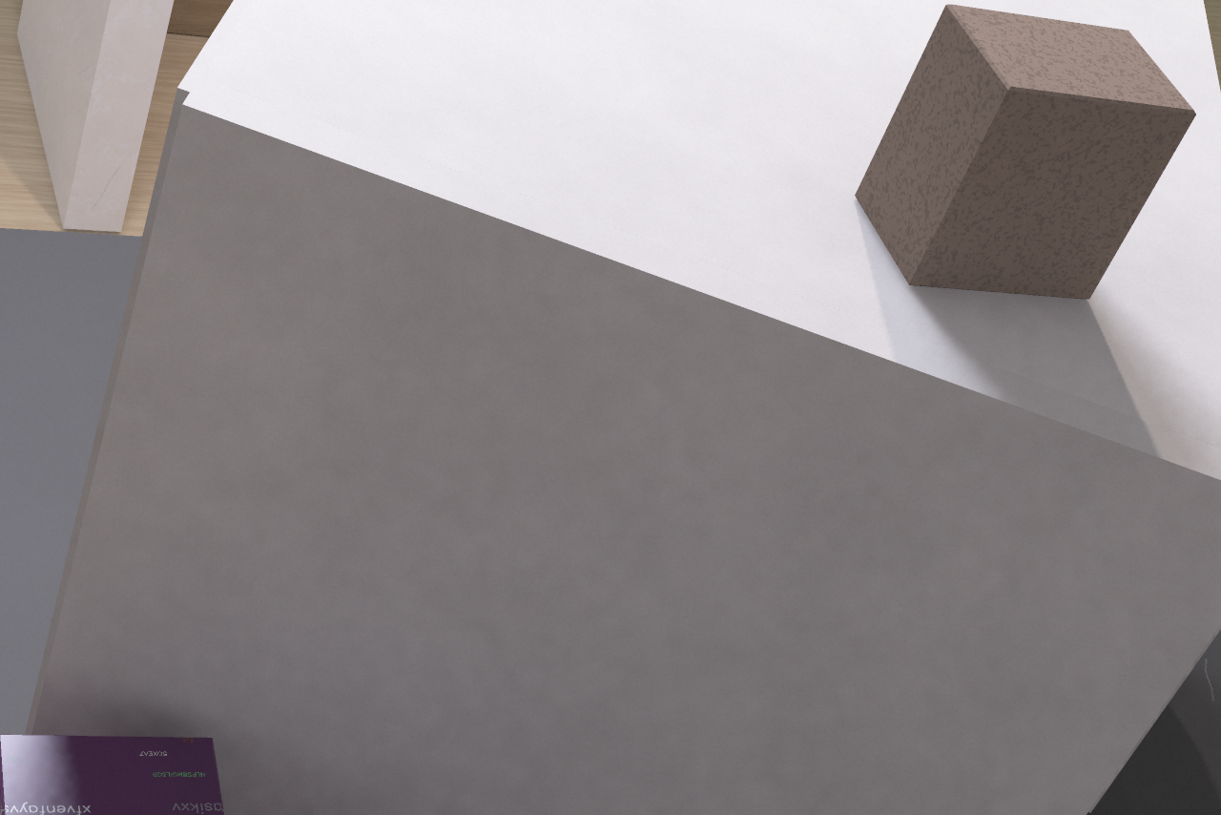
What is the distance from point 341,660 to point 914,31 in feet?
0.911

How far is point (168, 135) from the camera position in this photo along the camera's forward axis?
1.830 ft

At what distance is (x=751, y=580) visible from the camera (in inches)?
23.97

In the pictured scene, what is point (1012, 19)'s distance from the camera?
22.99 inches

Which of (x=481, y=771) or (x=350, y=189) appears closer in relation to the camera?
(x=350, y=189)

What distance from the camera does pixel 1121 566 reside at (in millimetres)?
588

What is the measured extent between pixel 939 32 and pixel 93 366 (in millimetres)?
477

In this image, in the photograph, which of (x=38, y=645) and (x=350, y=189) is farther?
(x=38, y=645)

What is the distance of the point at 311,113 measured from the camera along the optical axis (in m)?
0.560

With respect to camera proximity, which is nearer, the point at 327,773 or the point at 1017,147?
the point at 1017,147

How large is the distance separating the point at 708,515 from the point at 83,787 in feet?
0.662

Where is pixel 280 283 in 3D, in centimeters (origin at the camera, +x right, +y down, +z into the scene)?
(-8.7, -3.3, 57.1)

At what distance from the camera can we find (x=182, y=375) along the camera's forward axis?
59.4cm

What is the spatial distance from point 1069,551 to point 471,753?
0.197 meters

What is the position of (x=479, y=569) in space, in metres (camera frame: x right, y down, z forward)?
(-0.038, 0.046, 0.620)

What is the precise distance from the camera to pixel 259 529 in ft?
2.044

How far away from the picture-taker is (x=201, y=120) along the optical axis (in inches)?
21.47
